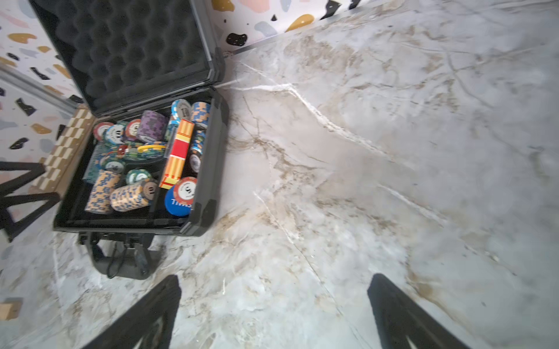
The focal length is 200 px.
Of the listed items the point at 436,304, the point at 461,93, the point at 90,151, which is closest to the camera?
the point at 436,304

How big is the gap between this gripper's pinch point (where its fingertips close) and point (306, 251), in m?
0.142

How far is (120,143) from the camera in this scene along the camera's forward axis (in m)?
0.369

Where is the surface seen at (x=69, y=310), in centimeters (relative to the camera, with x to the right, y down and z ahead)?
(-35.4, 22.0, 33.7)

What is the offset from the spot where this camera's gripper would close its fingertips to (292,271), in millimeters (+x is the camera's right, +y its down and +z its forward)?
(19, 55, 131)

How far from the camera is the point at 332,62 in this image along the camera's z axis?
307 millimetres

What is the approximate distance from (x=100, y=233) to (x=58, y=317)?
182 millimetres

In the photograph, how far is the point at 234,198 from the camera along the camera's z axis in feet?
0.948

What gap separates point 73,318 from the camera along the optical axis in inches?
12.91

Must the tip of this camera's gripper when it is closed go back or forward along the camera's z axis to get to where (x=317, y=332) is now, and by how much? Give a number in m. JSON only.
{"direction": "forward", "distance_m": 0.104}

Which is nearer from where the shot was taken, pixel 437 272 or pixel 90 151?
pixel 437 272

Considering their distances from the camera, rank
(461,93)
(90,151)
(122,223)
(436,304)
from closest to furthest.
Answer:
(436,304), (461,93), (122,223), (90,151)

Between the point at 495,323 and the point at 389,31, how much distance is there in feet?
1.090

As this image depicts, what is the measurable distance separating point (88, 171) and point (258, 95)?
35.0cm

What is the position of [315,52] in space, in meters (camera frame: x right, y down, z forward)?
(0.066, -0.188, 0.328)

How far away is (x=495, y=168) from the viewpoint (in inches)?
7.48

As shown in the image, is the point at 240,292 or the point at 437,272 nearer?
the point at 437,272

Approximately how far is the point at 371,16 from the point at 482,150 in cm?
24.4

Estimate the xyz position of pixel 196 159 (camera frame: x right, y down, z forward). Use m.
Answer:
(-0.123, -0.019, 0.304)

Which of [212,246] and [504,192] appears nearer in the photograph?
[504,192]

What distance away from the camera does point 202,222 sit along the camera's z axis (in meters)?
0.255

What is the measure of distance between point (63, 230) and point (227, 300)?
0.323 metres

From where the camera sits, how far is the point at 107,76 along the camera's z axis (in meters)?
0.355

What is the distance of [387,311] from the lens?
3.22 inches

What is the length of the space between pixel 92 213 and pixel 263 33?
1.540ft

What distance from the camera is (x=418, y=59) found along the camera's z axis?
0.256m

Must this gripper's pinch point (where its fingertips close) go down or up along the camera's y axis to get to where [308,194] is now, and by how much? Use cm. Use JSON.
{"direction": "up", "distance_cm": 2.5}
